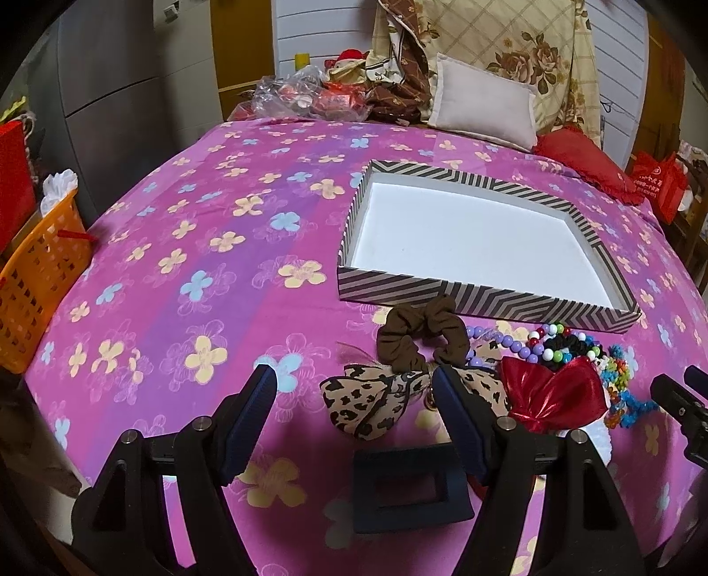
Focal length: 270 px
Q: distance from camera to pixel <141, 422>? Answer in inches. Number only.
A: 5.8
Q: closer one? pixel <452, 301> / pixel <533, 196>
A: pixel <452, 301>
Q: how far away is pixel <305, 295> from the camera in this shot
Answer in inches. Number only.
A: 9.1
